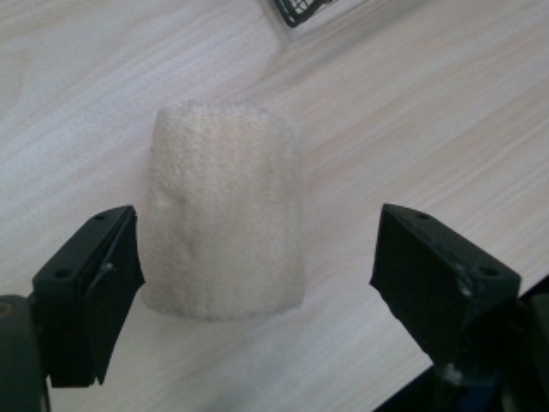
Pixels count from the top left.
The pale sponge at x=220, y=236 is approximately 5.9 cm in width.
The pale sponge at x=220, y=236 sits 12.7 cm from the camera.
